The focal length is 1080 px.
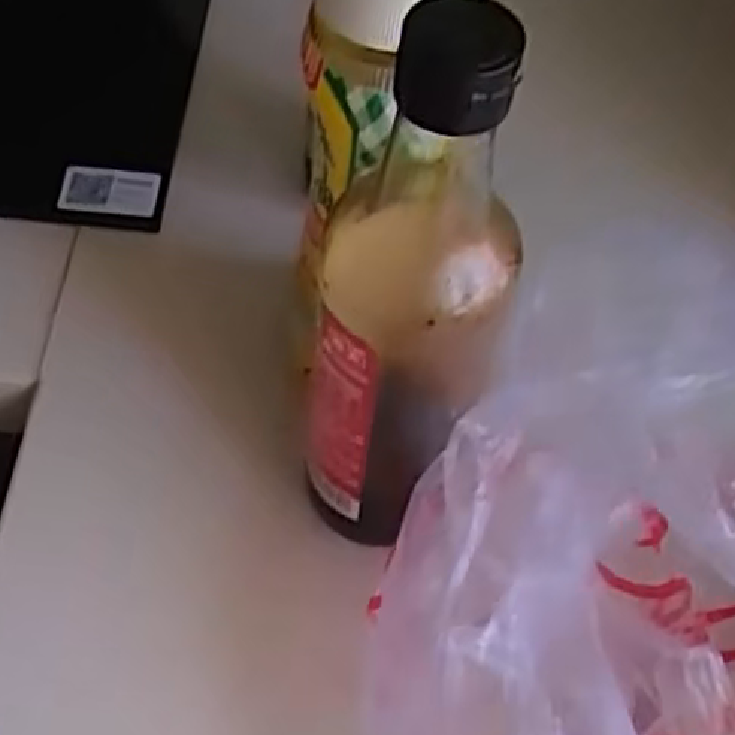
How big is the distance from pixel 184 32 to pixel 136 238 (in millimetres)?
332

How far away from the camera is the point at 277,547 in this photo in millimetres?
477

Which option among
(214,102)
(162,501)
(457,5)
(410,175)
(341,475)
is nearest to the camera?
(457,5)

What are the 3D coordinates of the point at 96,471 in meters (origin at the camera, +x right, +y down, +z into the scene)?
(-0.130, 0.050, 0.512)

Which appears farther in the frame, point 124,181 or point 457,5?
point 124,181

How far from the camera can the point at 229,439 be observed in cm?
51.5

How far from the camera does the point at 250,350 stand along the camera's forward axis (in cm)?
52.9

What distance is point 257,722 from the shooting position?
412 millimetres

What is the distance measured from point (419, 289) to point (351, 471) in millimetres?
109

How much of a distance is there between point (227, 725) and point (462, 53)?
0.900ft

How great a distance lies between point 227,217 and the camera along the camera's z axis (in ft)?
1.830

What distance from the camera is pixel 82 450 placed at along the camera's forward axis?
51.6 centimetres

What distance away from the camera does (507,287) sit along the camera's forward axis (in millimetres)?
337

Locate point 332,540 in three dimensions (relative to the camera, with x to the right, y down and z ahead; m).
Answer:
(-0.015, 0.073, 0.456)

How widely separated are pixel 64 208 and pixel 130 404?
0.104m

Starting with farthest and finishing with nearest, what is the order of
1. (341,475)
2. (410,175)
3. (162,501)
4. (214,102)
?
(214,102), (162,501), (341,475), (410,175)

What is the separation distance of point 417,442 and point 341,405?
2.15 inches

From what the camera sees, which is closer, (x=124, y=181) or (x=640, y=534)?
(x=640, y=534)

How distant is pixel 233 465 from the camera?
51.0cm

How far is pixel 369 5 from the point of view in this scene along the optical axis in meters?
0.315

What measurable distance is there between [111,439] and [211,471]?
2.04 inches

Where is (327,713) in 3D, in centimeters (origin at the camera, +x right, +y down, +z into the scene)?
(-1.5, 12.8, 39.8)

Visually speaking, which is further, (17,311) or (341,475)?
(17,311)
